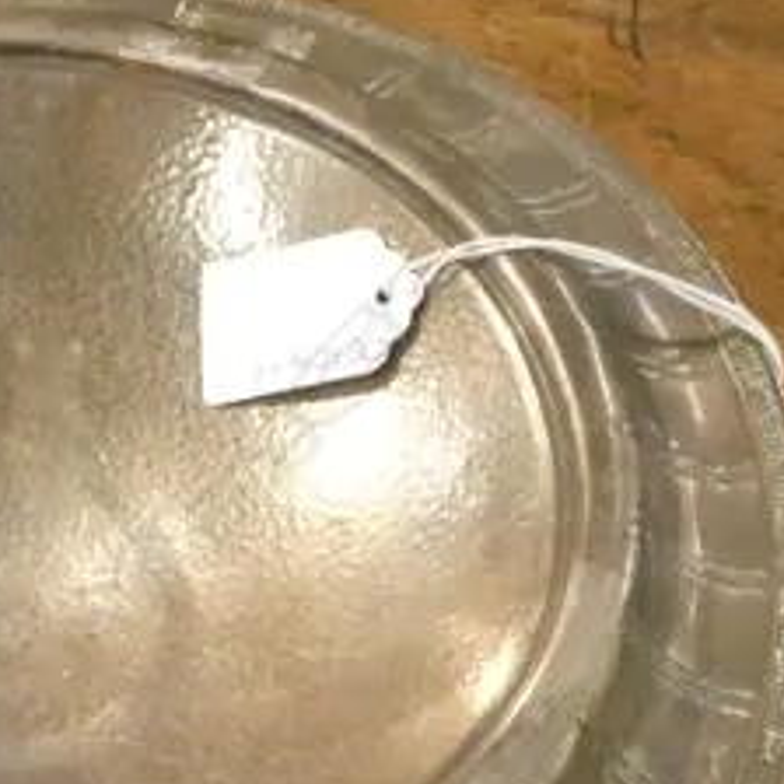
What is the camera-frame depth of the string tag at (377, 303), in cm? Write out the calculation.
Edges: (198, 345), (769, 327)
Actual size parallel to the image plane ~ 9.3 cm
Apparent size = sqrt((769 - 198)**2 + (345 - 327)**2) = 571 px
Focal length ~ 2960 px
Distance = focal length * actual size / apparent size = 2960 * 9.3 / 571 = 48.2 cm
